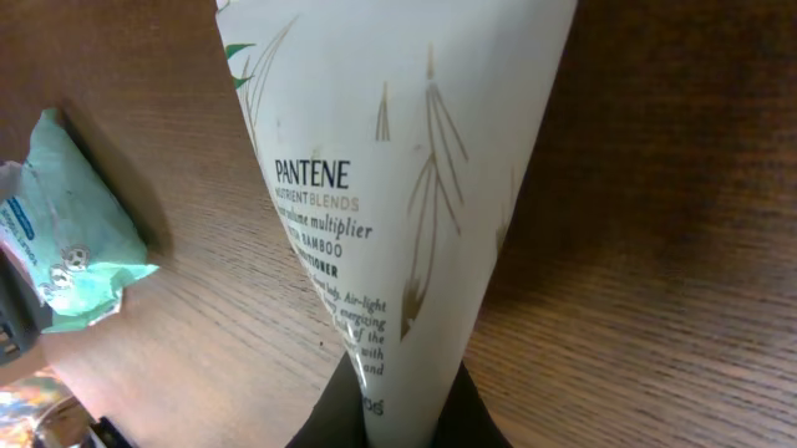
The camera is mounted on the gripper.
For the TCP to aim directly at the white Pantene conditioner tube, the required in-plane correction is 0.0 centimetres to the right and 6.5 centimetres up.
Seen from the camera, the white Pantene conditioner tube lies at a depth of 5.6 centimetres.
